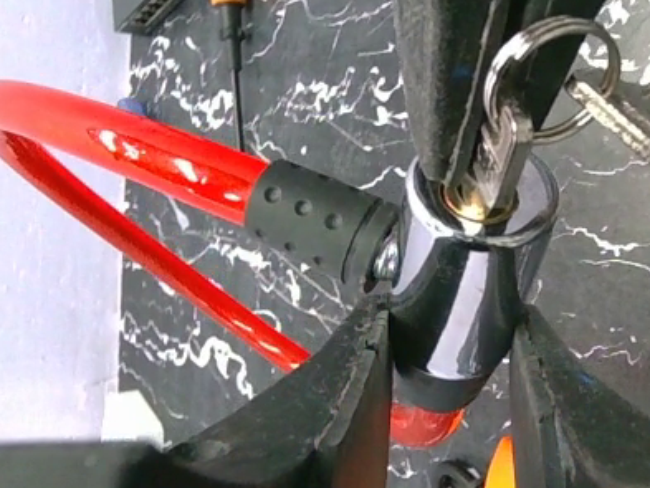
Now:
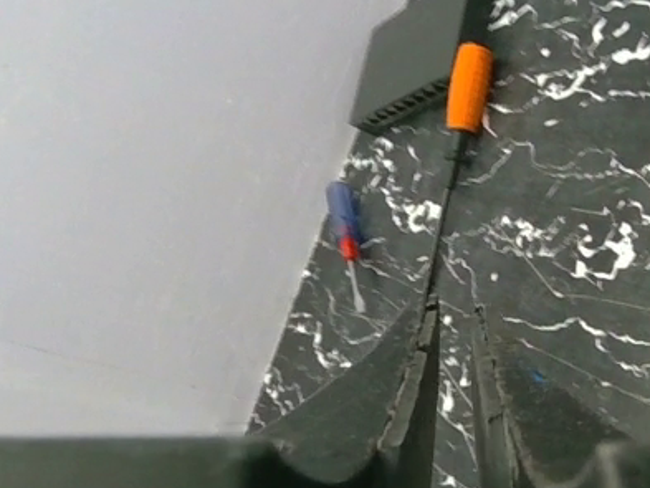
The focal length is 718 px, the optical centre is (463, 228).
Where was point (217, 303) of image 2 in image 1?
[35, 265]
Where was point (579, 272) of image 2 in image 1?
[382, 118]
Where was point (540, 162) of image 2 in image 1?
[316, 15]
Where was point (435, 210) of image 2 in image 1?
[229, 98]
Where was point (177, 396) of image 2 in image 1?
[27, 372]
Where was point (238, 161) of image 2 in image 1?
hidden
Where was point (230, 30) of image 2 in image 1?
out of view
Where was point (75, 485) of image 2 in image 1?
on the gripper
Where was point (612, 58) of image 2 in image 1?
out of view
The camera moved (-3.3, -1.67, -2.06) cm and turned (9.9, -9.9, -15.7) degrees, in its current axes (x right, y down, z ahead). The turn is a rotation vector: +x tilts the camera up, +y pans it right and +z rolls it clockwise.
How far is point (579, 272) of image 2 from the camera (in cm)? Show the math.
Match in image 1: (382, 118)
Lens distortion: small
Corrected for the turn = (382, 118) rotated by (-9.9, 9.9, 15.7) degrees = (521, 241)
Shift in x = 521 − 579 = -58 px
Pixels from centre = 521 − 463 = 58 px
Depth = (focal length × move right − pixels from centre × move ahead) / shift = (718 × (-3.3) − 58 × (-2.06)) / (-58) = (-2369.4 − (-119.48)) / (-58) = -2249.92 / (-58) = 38.8 cm
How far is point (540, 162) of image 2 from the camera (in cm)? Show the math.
Match in image 1: (316, 15)
Lens distortion: small
Corrected for the turn = (316, 15) rotated by (-9.9, 9.9, 15.7) degrees = (487, 132)
Shift in x = 487 − 540 = -53 px
Pixels from centre = 487 − 463 = 24 px
Depth = (focal length × move right − pixels from centre × move ahead) / shift = (718 × (-3.3) − 24 × (-2.06)) / (-53) = (-2369.4 − (-49.44)) / (-53) = -2319.96 / (-53) = 43.8 cm
